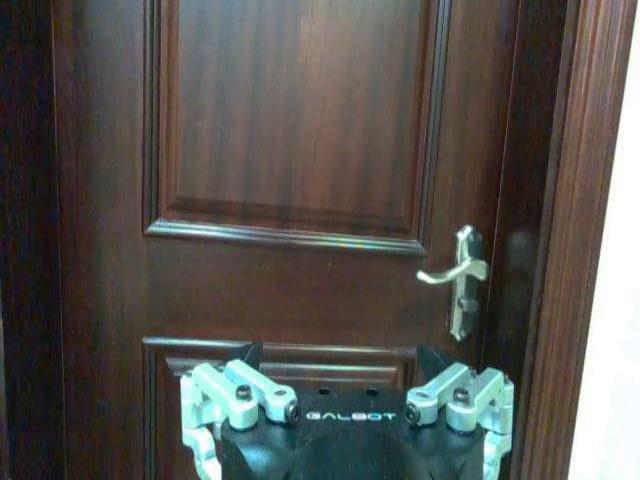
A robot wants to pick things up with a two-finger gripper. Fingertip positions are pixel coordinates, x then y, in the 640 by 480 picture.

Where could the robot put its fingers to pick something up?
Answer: [[447, 250], [448, 285]]

